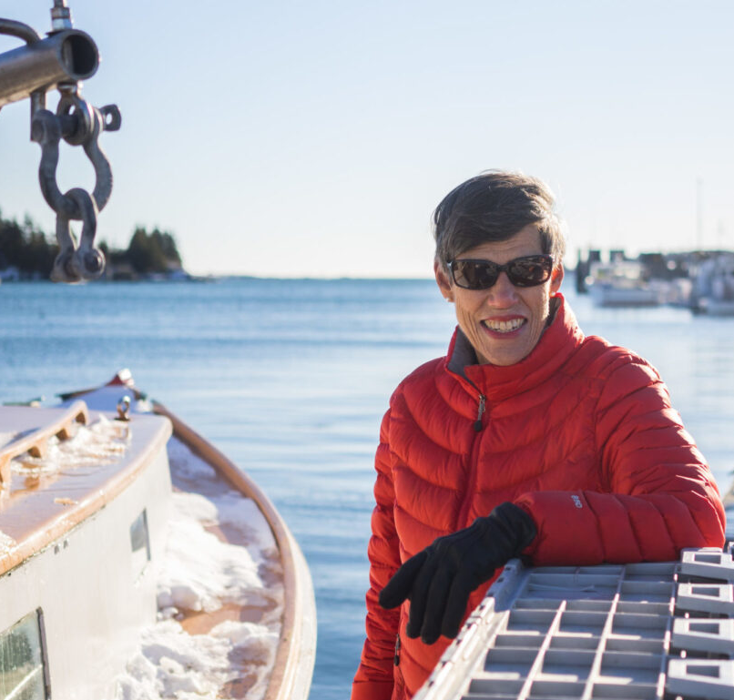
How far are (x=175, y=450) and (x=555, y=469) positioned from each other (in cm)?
1065

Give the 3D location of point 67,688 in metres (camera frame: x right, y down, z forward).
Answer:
(-1.46, 1.65, 5.11)

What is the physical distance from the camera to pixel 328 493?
18799 millimetres

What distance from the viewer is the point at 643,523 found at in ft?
6.97

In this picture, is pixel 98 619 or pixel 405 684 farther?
pixel 98 619

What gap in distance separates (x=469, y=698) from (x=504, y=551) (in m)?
0.60

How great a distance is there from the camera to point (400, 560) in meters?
2.90

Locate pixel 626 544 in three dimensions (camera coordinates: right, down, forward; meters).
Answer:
(0.53, 0.40, 2.13)

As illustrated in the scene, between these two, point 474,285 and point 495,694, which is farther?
point 474,285

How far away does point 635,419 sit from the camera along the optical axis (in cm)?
234

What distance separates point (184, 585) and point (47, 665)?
2809mm

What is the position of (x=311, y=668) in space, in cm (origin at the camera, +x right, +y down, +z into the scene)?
(-40, 231, 757)

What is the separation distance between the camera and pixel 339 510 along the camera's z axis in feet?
56.8

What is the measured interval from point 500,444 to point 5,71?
197cm

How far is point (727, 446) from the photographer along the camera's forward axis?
25419 millimetres

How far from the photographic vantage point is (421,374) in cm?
282

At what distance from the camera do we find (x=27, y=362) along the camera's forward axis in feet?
177

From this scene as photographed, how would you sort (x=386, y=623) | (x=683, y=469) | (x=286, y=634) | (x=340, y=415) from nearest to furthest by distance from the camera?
(x=683, y=469), (x=386, y=623), (x=286, y=634), (x=340, y=415)

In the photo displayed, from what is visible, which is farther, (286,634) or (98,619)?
(286,634)

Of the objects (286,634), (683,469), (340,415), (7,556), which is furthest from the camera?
(340,415)

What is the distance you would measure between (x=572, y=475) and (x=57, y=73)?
6.24 ft

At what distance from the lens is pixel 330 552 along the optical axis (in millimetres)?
14787

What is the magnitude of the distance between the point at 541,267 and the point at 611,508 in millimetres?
663
